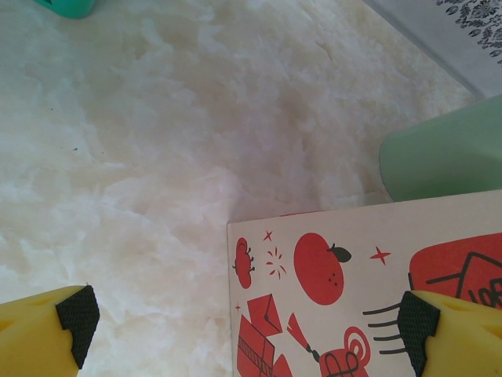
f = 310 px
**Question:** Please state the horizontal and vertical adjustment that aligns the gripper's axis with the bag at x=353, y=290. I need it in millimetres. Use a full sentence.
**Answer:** The alignment correction needed for the bag at x=353, y=290 in the gripper's frame is 49 millimetres right and 34 millimetres down.

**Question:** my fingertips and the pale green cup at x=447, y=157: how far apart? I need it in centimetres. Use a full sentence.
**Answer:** From the fingertips, the distance to the pale green cup at x=447, y=157 comes to 29.8 centimetres.

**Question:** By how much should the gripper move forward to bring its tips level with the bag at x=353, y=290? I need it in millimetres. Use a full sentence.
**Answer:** Along the gripper's pointing direction, the bag at x=353, y=290 lies ahead of the fingertips by 40 millimetres.

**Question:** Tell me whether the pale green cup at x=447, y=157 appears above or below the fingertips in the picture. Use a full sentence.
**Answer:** In the picture, the pale green cup at x=447, y=157 is above the fingertips.

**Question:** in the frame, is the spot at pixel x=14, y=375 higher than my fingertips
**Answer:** No.

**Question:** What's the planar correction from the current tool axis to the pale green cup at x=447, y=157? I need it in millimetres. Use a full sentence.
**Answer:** Aligning the claw with the pale green cup at x=447, y=157 in the gripper's frame takes 198 millimetres right and 31 millimetres down.

